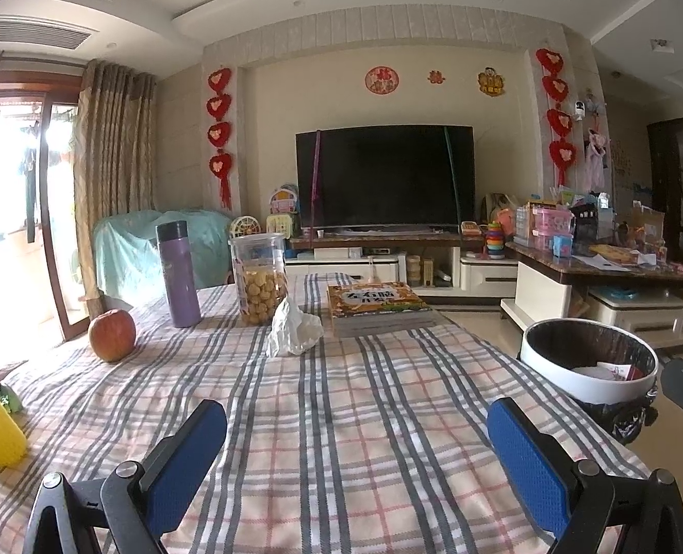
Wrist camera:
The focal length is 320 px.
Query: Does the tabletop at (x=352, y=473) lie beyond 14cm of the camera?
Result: Yes
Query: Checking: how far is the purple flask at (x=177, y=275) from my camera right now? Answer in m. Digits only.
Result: 0.534
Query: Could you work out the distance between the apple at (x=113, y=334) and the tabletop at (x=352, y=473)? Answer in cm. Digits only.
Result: 44.8
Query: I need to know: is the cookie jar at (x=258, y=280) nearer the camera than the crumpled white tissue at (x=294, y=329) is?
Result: No
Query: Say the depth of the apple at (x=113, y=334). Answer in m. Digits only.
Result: 0.424
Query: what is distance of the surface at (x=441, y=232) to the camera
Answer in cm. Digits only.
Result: 199.6
